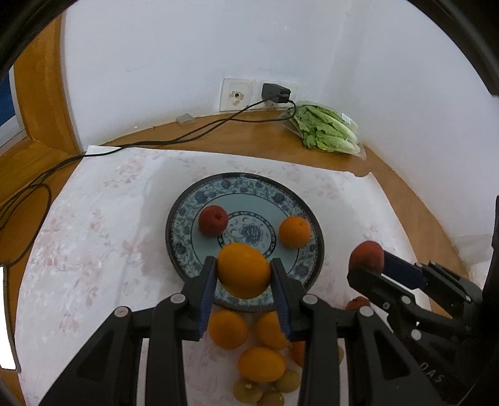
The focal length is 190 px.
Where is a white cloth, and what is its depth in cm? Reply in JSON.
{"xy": [99, 255], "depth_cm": 16.4}
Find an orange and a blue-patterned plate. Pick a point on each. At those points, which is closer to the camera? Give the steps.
Orange: pixel (243, 269), depth: about 10.4 cm
Blue-patterned plate: pixel (257, 203), depth: about 24.4 cm
Depths: 10.4 < 24.4
Closer: orange
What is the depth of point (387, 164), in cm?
48.0
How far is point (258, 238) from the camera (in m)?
0.213
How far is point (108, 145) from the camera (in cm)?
29.1
